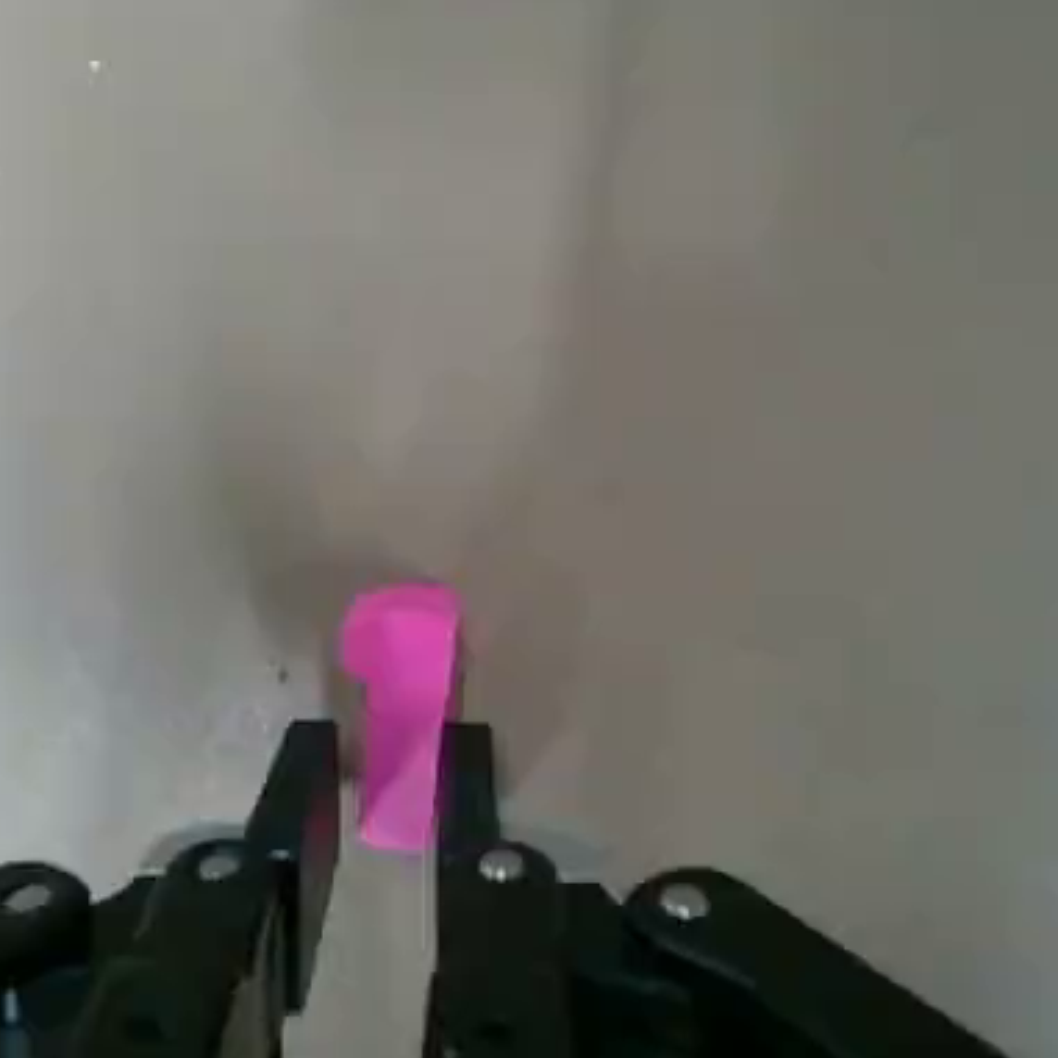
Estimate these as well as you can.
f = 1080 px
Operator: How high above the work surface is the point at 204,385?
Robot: 0 mm
